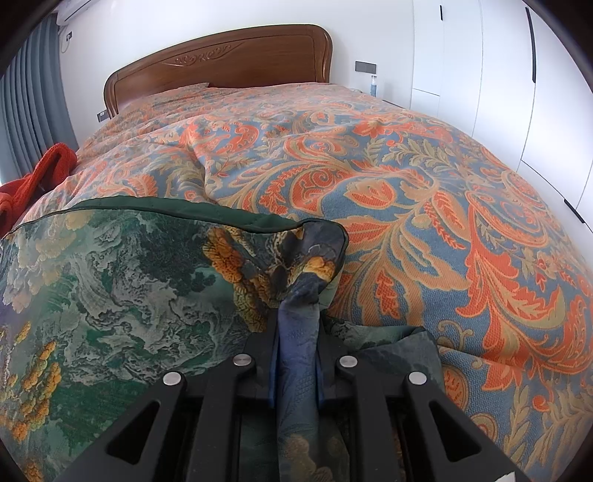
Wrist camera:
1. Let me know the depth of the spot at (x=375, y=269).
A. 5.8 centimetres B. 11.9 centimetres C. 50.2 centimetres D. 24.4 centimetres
B
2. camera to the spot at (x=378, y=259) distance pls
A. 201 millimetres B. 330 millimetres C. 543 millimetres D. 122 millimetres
D
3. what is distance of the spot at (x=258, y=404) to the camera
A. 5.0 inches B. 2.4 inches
B
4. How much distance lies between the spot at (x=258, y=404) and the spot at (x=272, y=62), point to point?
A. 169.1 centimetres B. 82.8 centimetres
A
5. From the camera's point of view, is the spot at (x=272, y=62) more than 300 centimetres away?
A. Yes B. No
B
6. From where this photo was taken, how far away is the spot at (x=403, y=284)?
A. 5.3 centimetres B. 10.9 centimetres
B
